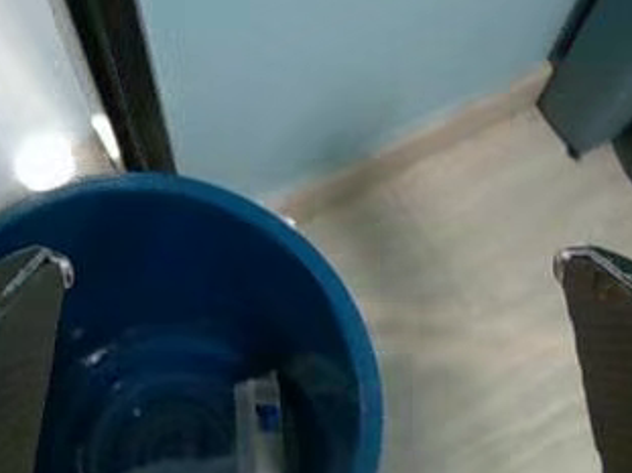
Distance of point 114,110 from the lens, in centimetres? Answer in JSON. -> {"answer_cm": 58.7}
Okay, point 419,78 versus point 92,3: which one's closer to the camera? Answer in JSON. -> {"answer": "point 92,3"}
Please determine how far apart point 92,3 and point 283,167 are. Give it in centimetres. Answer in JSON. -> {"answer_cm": 34.3}
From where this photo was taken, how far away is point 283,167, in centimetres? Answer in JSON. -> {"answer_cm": 77.6}
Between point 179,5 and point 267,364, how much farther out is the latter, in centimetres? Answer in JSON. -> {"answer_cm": 27.6}
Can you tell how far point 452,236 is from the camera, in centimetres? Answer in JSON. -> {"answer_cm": 88.0}
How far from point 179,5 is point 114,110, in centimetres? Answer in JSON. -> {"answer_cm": 12.6}
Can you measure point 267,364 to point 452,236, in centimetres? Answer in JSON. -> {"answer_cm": 25.0}
